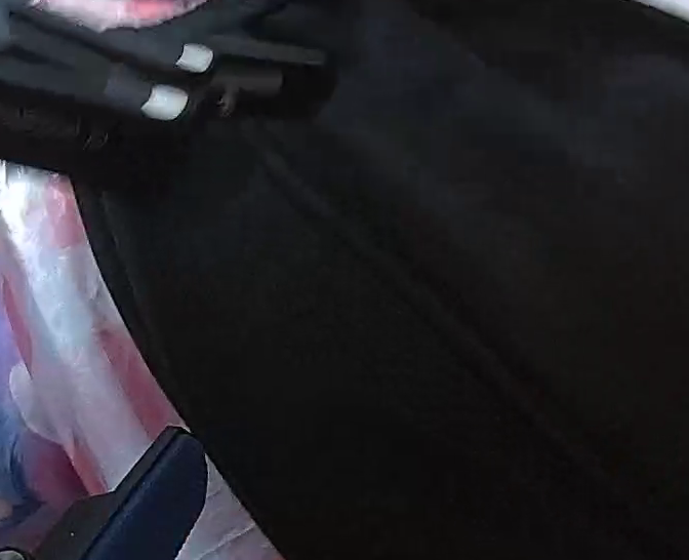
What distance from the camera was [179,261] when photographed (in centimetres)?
16.5

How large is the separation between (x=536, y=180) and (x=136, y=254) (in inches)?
4.51

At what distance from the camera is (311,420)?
131 mm

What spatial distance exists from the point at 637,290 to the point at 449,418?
0.057 m

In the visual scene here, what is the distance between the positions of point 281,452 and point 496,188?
0.091 m

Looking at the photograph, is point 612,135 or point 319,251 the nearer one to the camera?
point 319,251

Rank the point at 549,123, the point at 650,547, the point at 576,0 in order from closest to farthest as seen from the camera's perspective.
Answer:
the point at 650,547 → the point at 549,123 → the point at 576,0

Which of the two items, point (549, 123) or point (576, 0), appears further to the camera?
point (576, 0)

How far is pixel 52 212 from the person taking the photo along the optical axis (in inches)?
11.31

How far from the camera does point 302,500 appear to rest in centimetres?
12.5

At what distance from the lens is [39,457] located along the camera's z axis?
0.313m

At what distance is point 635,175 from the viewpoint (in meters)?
0.165

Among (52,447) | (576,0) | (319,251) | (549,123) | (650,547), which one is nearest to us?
(650,547)

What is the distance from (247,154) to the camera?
0.180 metres

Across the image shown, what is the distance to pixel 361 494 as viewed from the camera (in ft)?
0.394

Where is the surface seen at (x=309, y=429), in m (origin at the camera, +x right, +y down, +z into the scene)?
(-0.008, 0.031, 0.130)

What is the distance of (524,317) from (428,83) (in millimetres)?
106

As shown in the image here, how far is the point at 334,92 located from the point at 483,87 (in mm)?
53

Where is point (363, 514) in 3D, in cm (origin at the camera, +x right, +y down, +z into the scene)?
(0.2, 4.6, 11.8)

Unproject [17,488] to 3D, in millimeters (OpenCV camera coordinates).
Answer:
(-187, 115, 306)

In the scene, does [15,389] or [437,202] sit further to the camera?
[15,389]

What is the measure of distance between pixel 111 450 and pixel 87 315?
0.063 meters

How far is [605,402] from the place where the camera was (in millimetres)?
116
